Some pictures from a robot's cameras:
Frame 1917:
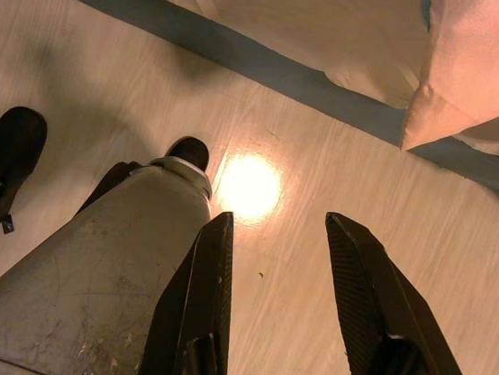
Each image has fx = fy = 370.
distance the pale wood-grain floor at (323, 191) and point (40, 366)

609 millimetres.

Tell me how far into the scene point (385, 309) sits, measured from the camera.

73 millimetres.

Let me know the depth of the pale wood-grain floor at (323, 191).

665 millimetres.

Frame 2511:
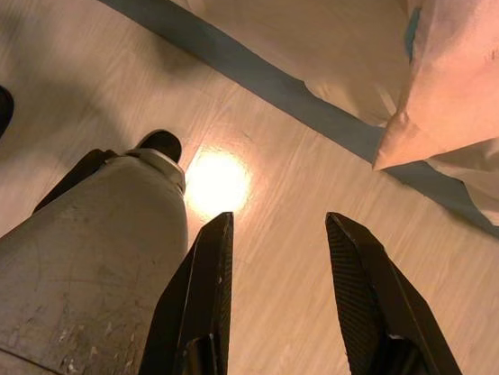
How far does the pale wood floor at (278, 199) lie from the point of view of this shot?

673 millimetres.

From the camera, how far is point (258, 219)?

670 millimetres.

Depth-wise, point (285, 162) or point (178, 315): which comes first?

Point (178, 315).

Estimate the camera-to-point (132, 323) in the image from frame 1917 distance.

103 millimetres.

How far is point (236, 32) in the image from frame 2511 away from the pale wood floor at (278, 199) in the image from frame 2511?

334 millimetres.

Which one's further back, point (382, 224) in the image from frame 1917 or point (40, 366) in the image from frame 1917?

Point (382, 224) in the image from frame 1917.

